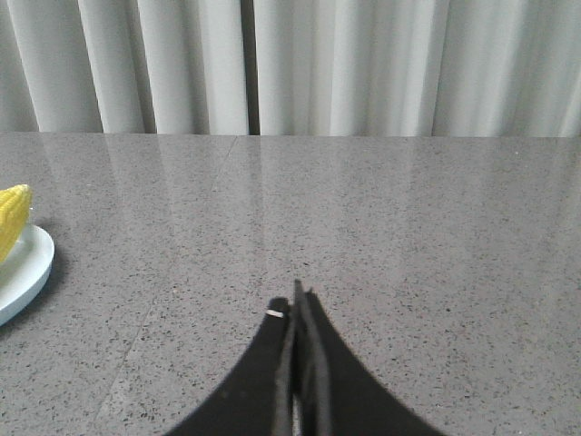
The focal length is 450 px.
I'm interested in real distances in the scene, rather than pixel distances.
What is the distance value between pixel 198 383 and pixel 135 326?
78 mm

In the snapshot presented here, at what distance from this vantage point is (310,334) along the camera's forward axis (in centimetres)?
9.1

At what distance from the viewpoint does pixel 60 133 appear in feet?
2.43

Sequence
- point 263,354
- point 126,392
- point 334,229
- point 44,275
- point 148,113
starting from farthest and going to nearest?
point 148,113 → point 334,229 → point 44,275 → point 126,392 → point 263,354

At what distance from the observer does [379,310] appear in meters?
0.35

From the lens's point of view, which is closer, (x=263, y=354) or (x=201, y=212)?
(x=263, y=354)

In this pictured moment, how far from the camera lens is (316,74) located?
27.59 inches

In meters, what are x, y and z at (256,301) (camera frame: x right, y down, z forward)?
(-0.025, 0.076, 0.365)

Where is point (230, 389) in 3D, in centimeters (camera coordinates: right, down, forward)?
(-0.9, 3.0, 7.3)

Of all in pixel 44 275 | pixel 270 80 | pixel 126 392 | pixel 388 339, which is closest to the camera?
pixel 126 392

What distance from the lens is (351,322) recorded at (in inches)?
13.46

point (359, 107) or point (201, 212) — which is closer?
point (201, 212)

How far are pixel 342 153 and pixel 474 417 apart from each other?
43.5 cm

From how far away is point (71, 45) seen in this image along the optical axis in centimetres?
70.5

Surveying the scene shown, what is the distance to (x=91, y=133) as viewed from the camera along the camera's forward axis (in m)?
0.74

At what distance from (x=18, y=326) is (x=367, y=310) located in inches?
10.56

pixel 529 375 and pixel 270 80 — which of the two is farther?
pixel 270 80

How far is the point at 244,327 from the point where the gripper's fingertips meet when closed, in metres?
0.23

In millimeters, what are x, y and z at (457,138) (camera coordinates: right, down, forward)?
(269, -109, 708)

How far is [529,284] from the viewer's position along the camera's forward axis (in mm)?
382

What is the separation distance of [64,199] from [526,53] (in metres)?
0.67

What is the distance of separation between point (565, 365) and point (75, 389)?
12.78 inches

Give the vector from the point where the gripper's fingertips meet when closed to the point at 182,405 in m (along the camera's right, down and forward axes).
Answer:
(-0.068, 0.091, 0.163)

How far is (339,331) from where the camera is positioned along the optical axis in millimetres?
335

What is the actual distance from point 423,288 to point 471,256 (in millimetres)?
73

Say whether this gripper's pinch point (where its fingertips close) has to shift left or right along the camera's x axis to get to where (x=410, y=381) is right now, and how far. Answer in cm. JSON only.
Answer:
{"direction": "right", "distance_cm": 7.7}

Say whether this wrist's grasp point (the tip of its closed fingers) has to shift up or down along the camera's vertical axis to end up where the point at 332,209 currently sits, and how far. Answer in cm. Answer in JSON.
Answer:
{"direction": "up", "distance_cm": 3.0}
